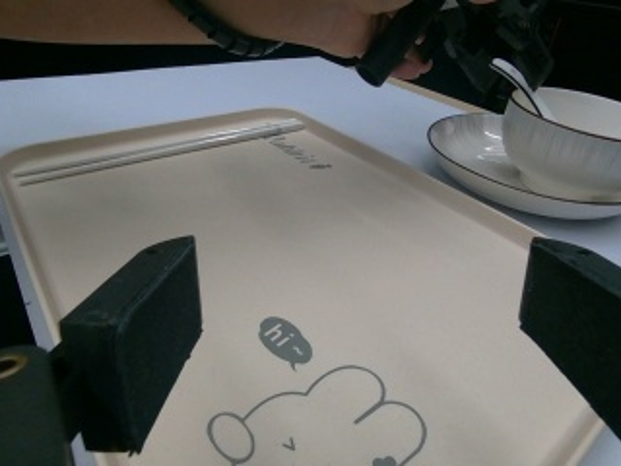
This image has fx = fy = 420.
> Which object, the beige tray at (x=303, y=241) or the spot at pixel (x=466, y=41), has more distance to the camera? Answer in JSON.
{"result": "spot at pixel (x=466, y=41)"}
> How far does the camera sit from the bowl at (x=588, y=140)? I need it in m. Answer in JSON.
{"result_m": 0.270}
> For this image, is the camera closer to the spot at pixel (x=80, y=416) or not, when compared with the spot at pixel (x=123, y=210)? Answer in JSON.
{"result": true}
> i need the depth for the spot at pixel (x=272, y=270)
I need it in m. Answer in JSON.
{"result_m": 0.245}
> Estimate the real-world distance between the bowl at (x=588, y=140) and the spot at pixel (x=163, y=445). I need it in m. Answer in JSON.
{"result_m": 0.298}
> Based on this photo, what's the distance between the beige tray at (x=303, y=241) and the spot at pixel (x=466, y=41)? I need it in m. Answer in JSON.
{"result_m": 0.198}
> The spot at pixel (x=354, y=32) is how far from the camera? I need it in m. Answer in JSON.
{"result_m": 0.275}
